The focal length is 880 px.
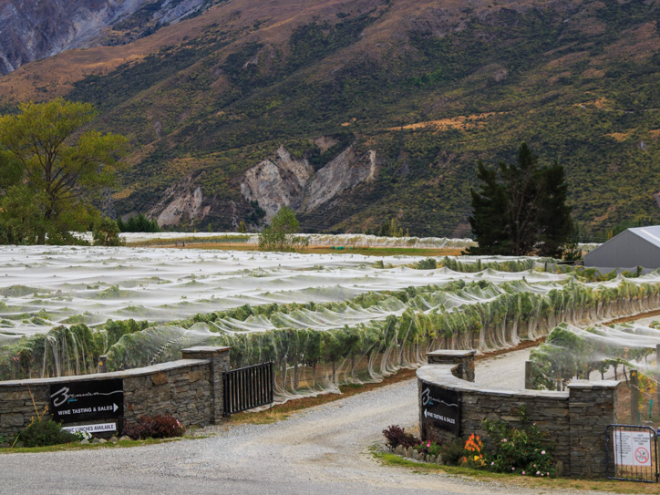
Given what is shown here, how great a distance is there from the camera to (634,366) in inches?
605

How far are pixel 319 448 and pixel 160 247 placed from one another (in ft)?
180

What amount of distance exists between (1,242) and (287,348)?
4381cm

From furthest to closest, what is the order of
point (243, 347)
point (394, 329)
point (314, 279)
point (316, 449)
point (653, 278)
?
point (653, 278) > point (314, 279) > point (394, 329) > point (243, 347) > point (316, 449)

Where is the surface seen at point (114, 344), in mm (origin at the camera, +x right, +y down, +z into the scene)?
(-4568, 2064, 19093)

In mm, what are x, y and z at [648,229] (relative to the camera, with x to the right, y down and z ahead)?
(17957, -1029, 48324)

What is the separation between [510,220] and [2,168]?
38.0 metres

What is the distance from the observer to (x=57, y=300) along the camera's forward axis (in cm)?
2448

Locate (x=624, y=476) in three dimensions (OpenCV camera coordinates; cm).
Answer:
(422, 328, 1225)

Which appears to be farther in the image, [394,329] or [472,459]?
[394,329]

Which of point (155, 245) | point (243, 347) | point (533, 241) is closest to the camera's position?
point (243, 347)

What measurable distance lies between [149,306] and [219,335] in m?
5.04

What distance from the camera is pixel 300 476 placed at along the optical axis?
12.7 m

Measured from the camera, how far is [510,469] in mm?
12749

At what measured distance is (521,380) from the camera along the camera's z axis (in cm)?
2137

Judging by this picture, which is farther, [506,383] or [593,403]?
[506,383]

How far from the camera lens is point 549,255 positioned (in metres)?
56.5

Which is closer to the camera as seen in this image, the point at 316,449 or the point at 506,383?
the point at 316,449

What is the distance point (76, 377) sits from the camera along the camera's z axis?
600 inches

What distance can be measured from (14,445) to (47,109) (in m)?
57.4

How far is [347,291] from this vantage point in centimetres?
2929

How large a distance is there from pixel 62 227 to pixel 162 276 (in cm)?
3243

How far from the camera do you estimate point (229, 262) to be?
1622 inches
